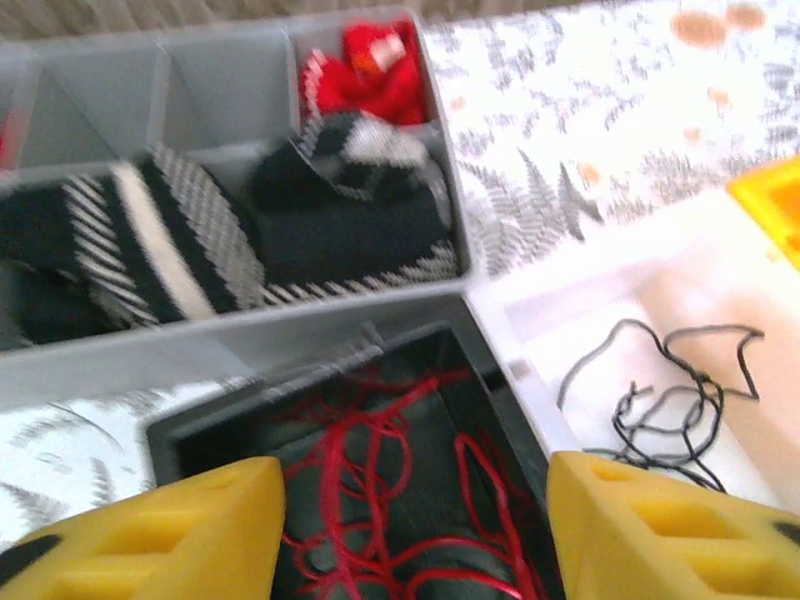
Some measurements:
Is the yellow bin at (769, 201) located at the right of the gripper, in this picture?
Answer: Yes
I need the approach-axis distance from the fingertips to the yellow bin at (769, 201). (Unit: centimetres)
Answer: About 12.6 cm.
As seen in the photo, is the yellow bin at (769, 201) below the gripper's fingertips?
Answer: No.
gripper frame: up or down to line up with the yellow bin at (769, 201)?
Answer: Up.
